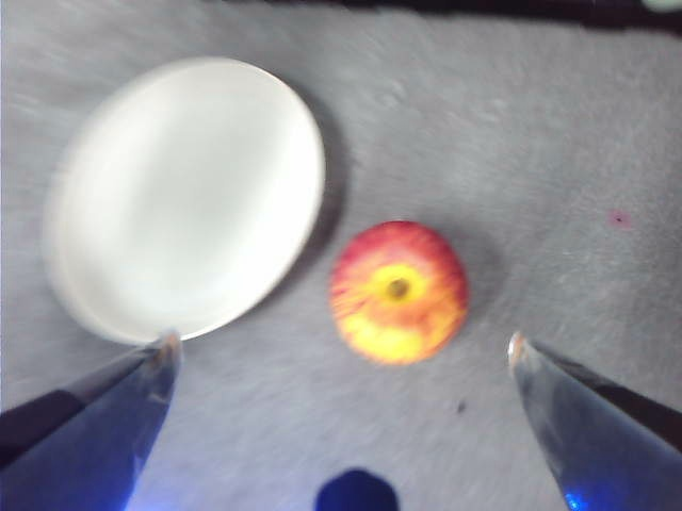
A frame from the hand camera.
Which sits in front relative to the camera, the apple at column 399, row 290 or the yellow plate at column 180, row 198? Looks like the apple.
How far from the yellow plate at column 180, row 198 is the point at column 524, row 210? It's about 23.6 centimeters.
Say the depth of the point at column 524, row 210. I'd estimate 28.1 centimeters.
